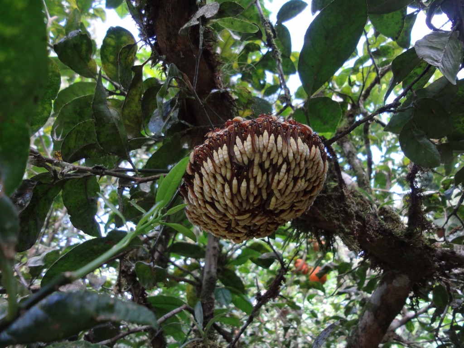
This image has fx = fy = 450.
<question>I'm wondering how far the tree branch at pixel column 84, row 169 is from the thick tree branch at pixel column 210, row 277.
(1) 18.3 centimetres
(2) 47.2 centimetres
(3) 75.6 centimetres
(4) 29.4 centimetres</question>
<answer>(4) 29.4 centimetres</answer>
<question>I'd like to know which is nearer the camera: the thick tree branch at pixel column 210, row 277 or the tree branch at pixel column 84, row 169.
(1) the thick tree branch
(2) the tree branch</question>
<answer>(2) the tree branch</answer>
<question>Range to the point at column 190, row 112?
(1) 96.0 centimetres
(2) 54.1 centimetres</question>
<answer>(2) 54.1 centimetres</answer>
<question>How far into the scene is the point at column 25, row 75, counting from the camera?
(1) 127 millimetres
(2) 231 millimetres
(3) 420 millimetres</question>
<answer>(2) 231 millimetres</answer>
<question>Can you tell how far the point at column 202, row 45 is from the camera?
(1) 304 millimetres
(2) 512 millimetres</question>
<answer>(2) 512 millimetres</answer>
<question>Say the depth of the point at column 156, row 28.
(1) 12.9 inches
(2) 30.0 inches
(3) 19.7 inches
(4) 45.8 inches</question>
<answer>(3) 19.7 inches</answer>
